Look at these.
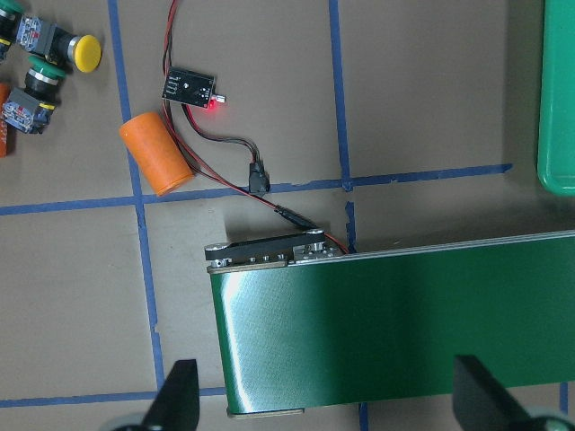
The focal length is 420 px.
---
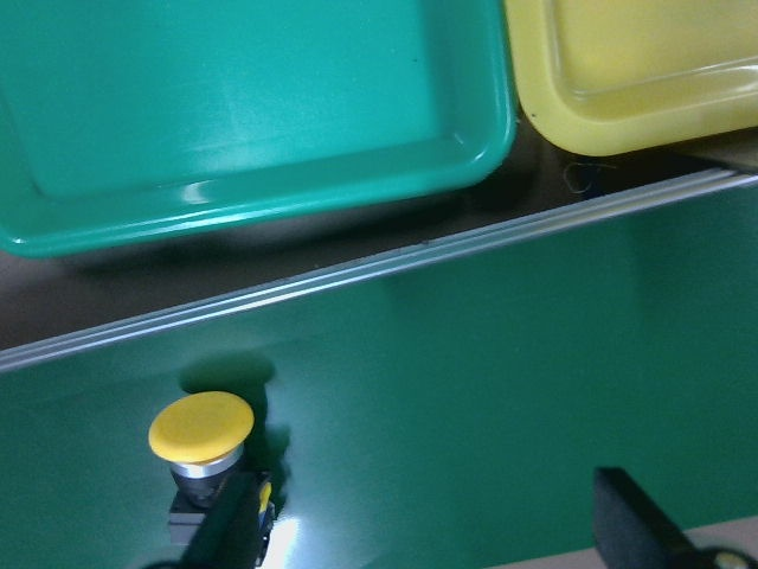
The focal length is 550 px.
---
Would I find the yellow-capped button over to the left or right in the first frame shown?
left
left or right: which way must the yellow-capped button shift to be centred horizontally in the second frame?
right
